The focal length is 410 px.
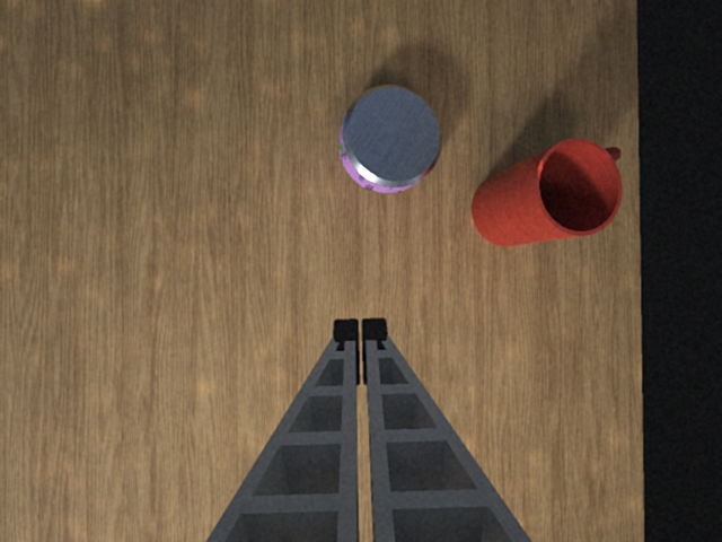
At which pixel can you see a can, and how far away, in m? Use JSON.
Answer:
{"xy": [389, 139], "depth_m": 0.334}

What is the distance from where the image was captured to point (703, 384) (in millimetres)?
1255

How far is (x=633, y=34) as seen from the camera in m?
0.42

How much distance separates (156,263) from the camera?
0.33 m

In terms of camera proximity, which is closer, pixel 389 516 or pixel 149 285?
pixel 389 516

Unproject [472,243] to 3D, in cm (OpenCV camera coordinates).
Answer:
(10.3, -2.6, 38.3)

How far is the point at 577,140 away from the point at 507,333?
180 mm

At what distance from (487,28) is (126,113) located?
0.33 m

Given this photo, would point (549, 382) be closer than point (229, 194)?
No

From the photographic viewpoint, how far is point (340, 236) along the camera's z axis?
361 millimetres

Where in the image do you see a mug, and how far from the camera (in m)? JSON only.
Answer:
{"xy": [565, 193], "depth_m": 0.351}

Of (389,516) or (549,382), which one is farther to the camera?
(549,382)

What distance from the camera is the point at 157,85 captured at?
0.34 meters

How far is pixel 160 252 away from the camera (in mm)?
334

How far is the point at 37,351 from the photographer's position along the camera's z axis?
1.042 ft

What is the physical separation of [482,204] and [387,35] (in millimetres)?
175

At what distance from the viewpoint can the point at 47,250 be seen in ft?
1.05

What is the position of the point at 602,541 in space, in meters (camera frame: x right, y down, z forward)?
(0.236, 0.264, 0.402)

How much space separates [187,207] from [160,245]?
0.04m
